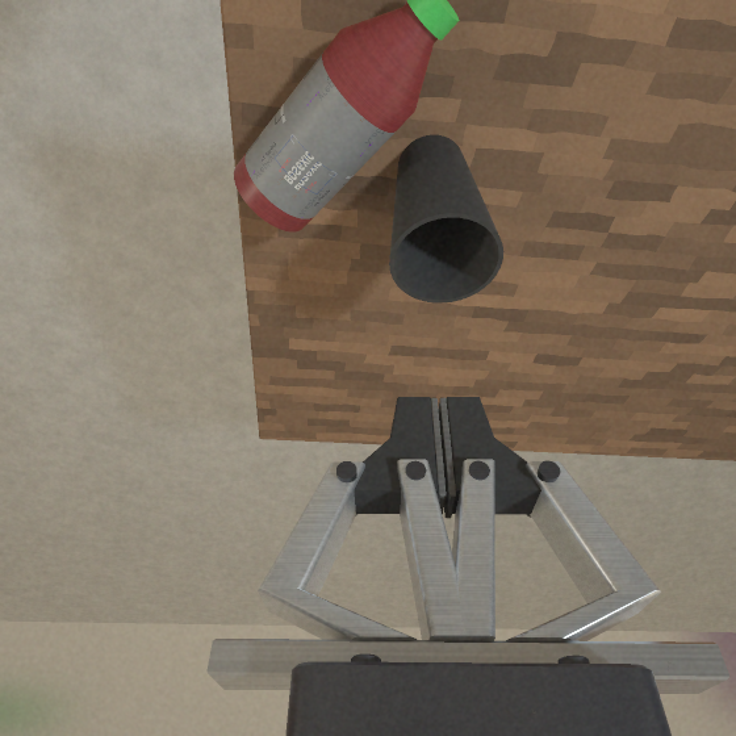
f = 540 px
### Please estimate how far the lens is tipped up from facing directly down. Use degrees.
51°

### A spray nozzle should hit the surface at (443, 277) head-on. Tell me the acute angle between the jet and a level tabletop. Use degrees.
6°

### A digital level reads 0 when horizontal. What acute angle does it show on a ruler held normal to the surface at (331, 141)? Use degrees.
84°

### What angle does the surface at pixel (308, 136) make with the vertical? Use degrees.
61°

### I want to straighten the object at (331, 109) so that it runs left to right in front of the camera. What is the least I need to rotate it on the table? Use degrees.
48°

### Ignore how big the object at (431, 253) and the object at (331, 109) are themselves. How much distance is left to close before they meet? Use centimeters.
2.5 cm

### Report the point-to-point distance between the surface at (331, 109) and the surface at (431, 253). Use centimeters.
12.2 cm

